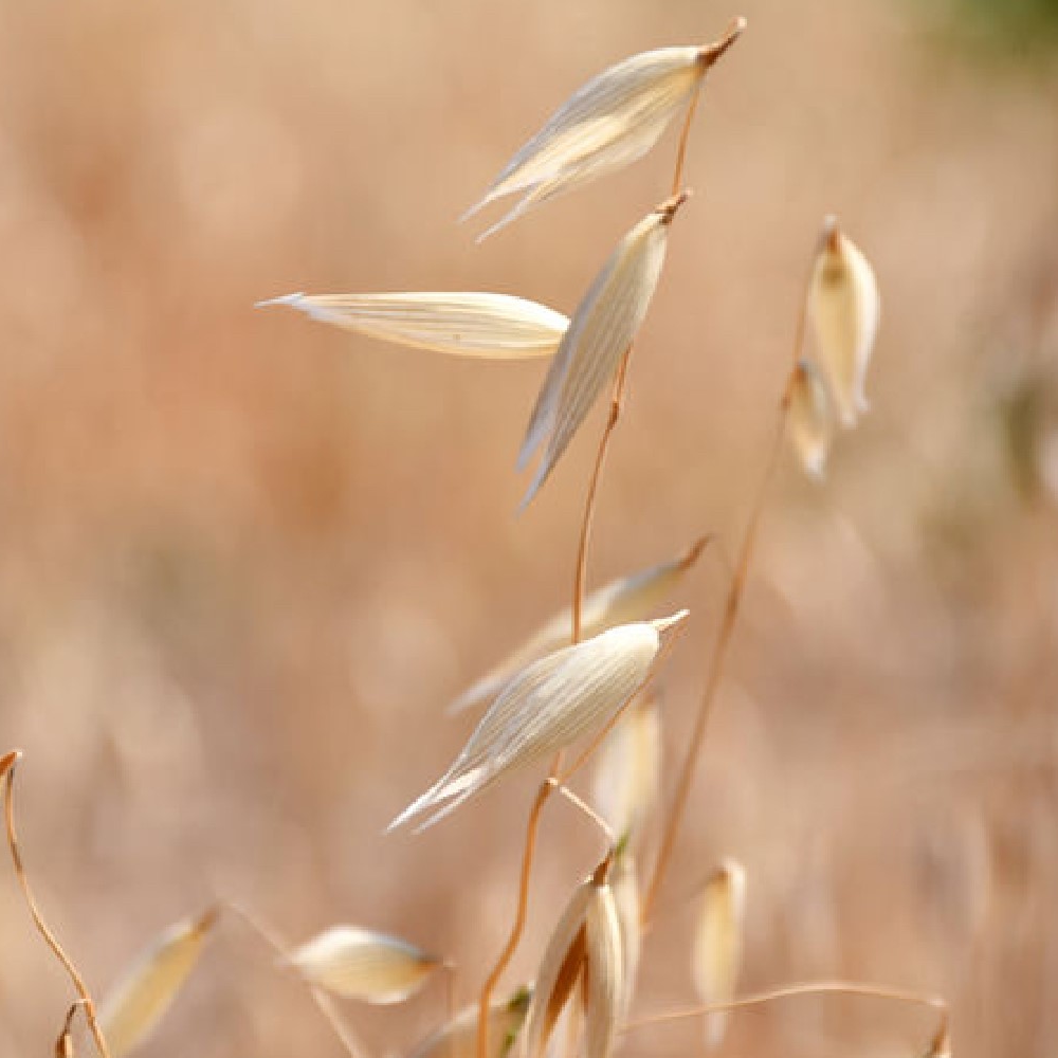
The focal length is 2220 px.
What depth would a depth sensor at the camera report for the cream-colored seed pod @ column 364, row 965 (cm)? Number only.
19.5
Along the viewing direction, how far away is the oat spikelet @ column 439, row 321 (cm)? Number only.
16.4
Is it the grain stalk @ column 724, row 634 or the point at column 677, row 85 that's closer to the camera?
point at column 677, row 85
